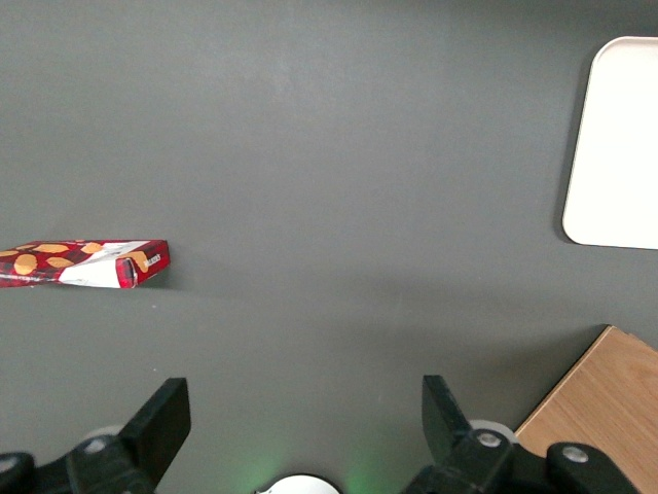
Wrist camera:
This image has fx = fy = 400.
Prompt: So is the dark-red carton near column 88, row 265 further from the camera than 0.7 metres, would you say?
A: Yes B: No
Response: B: No

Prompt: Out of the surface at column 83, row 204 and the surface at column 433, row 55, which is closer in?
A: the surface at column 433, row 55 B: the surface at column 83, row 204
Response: A: the surface at column 433, row 55

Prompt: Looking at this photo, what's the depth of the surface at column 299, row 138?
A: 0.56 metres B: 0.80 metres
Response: A: 0.56 metres

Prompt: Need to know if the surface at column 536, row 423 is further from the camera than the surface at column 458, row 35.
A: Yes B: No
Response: A: Yes

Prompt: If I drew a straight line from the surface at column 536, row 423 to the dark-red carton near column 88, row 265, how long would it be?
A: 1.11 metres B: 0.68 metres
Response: B: 0.68 metres

